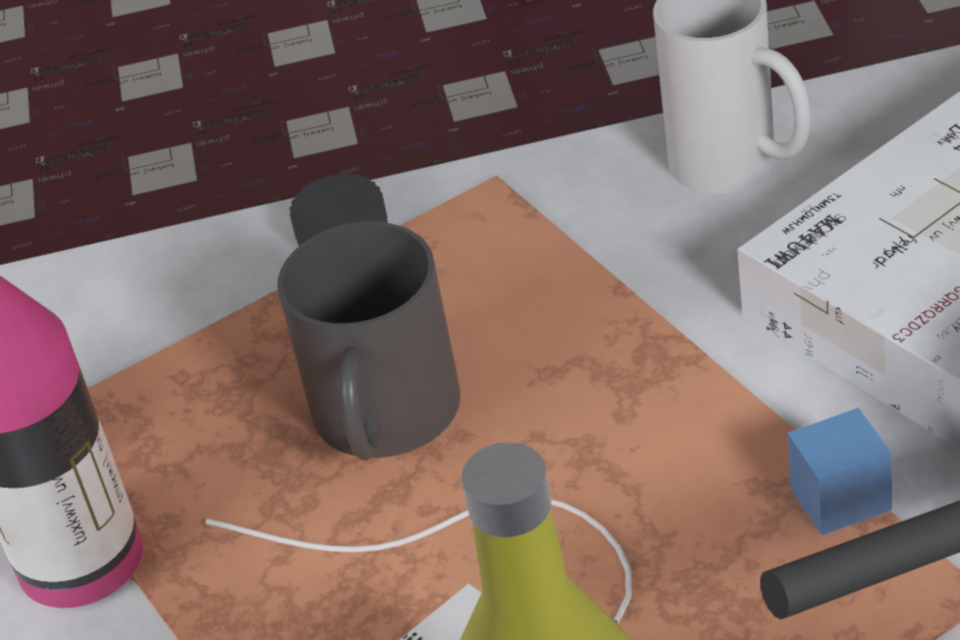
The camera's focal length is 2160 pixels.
1. Please estimate how far the cap located at (335, 205) lies from the block located at (840, 471). Report lengths in centimeters.
The segment joining the cap located at (335, 205) and the block located at (840, 471) has a length of 40 centimetres.
2. What's the distance to the cap located at (335, 205) from the camera position (centimeters)?
The cap located at (335, 205) lies at roughly 133 centimetres from the camera.
3. Give me the range from the camera to the spot at pixel (757, 240). Report lengths in centimeters.
The distance between the lens and the spot at pixel (757, 240) is 121 centimetres.
4. Which lies at the greater depth: the block located at (840, 471) or the mug located at (723, 93)?
Between the block located at (840, 471) and the mug located at (723, 93), the more distant from the lens is the mug.
5. Depth reading at the spot at pixel (846, 65) (centimeters)?
Along the camera's viewing axis, the spot at pixel (846, 65) is 266 centimetres out.
6. Quick one: depth of the spot at pixel (429, 308) (centimeters)?
The spot at pixel (429, 308) lies at roughly 115 centimetres from the camera.
7. camera to the spot at pixel (890, 22) distance pls
Report lengths in centimeters.
Seen from the camera, the spot at pixel (890, 22) lies at a depth of 271 centimetres.
